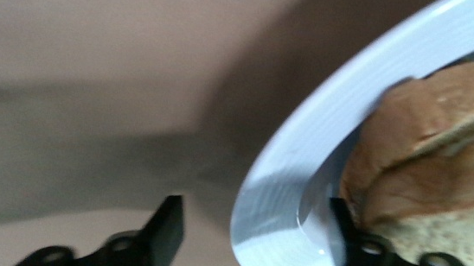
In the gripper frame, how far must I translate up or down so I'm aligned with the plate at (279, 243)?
Looks like 0.9cm down.
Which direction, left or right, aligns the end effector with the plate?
Right, that's it.
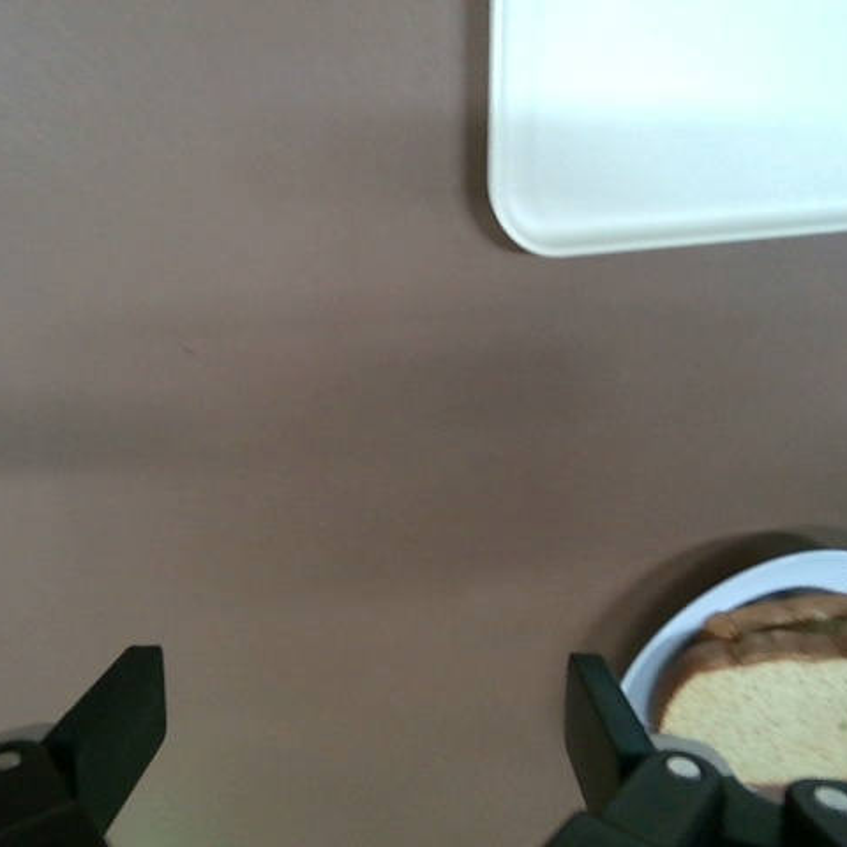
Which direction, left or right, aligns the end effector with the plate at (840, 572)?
Right, that's it.
